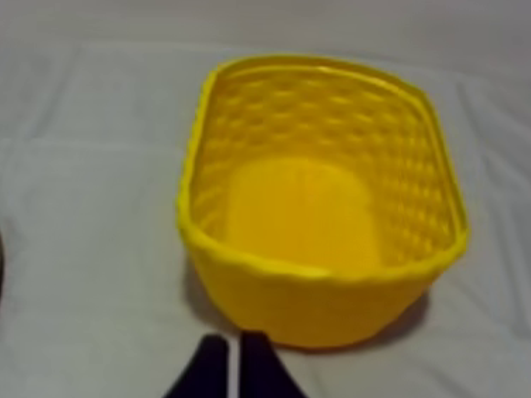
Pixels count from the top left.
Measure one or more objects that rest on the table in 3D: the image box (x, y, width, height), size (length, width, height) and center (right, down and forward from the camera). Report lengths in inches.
yellow basket: [177, 56, 292, 293], [8.7, 7.2, 4.3], [1.5, -0.1, 15.9] in

